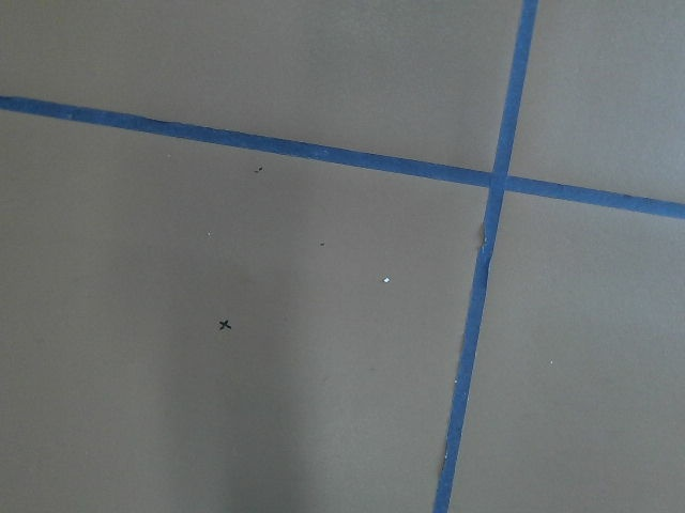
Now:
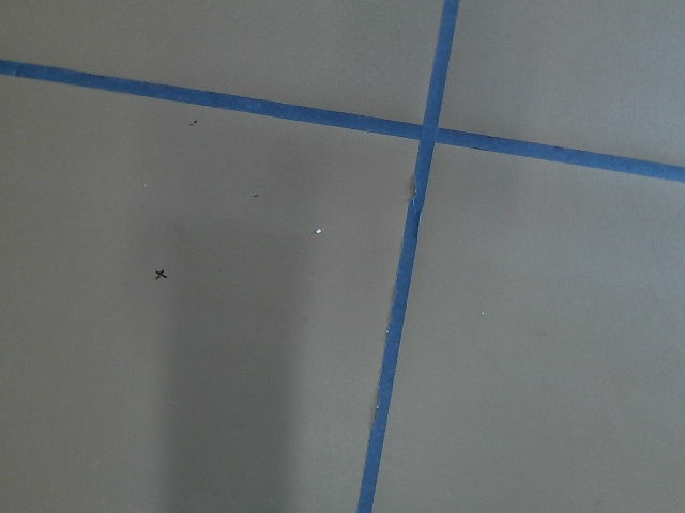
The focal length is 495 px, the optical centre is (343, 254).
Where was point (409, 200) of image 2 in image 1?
[478, 249]
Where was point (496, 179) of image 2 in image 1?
[565, 227]
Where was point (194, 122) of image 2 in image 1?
[259, 169]
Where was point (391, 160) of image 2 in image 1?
[460, 209]
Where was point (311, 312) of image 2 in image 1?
[379, 362]
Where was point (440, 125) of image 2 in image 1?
[510, 173]
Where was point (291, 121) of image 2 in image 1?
[359, 168]
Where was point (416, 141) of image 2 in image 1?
[486, 189]
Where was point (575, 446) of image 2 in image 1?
[641, 492]
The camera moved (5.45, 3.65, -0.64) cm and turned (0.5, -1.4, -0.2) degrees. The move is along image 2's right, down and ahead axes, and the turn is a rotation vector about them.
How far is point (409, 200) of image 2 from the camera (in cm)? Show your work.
Same point in image 1: (478, 249)
Lens distortion: small
Without the rotation = (478, 249) rotated by (-0.5, 1.4, 0.2) degrees = (491, 254)
Disparity in x = 491 - 409 = 82 px
Pixels from centre = 491 - 343 = 148 px
Depth = (focal length · move right - pixels from centre · move ahead) / disparity = (495 · 5.45 - 148 · (-0.64)) / 82 = (2697.75 - (-94.72)) / 82 = 2792.47 / 82 = 34.1 cm
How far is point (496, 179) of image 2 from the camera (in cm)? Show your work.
Same point in image 1: (565, 227)
Lens distortion: small
Without the rotation = (565, 227) rotated by (-0.5, 1.4, 0.2) degrees = (580, 232)
Disparity in x = 580 - 496 = 84 px
Pixels from centre = 580 - 343 = 237 px
Depth = (focal length · move right - pixels from centre · move ahead) / disparity = (495 · 5.45 - 237 · (-0.64)) / 84 = (2697.75 - (-151.68)) / 84 = 2849.43 / 84 = 33.9 cm
